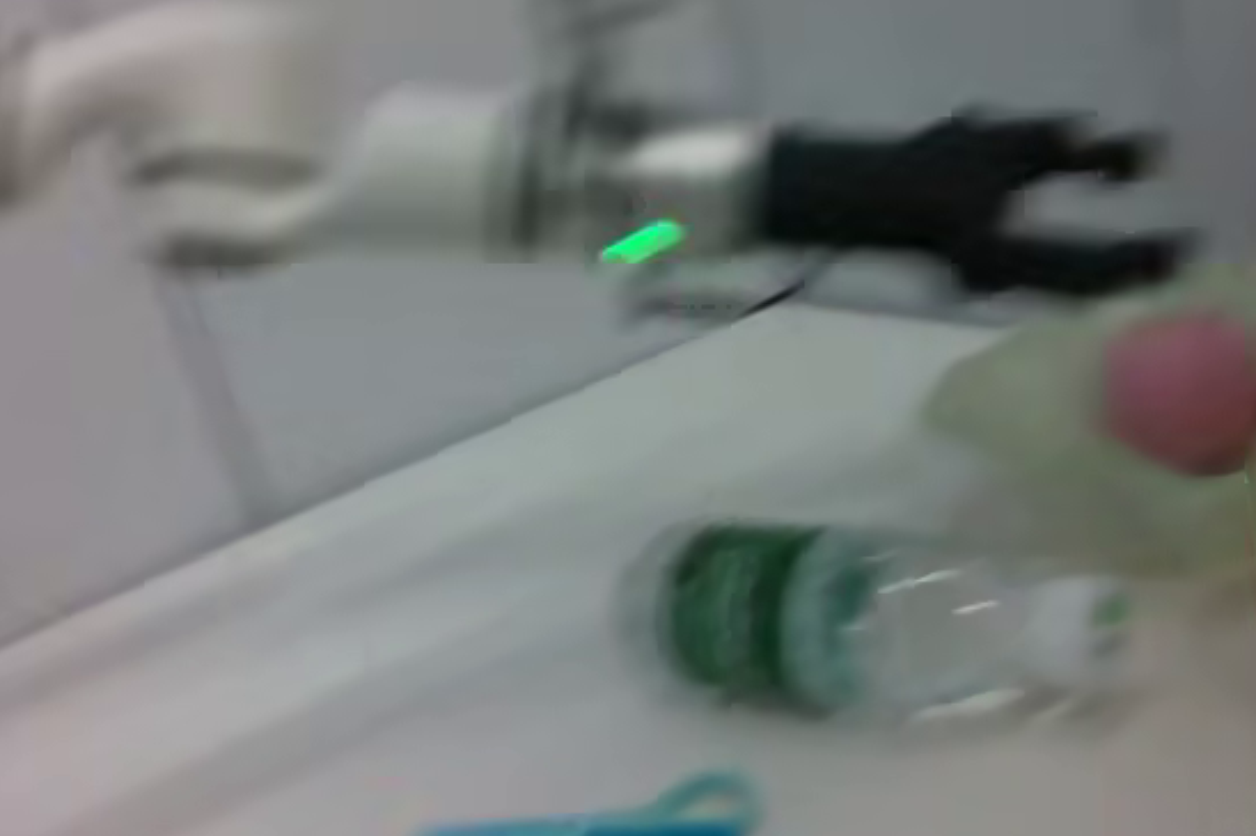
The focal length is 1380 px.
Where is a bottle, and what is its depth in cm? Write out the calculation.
Position in the image: (803, 619)
Edges: (865, 717), (883, 533)
Size in the image = sqrt((883 - 865)**2 + (717 - 533)**2) = 185 px
Physical size ~ 6.3 cm
Distance = focal length * physical size / size in the image = 1380 * 6.3 / 185 = 47.0 cm
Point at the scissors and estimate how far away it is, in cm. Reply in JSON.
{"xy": [707, 814], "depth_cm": 44.2}
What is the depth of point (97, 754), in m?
0.635
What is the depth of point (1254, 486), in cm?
46.3
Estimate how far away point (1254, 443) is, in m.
0.489
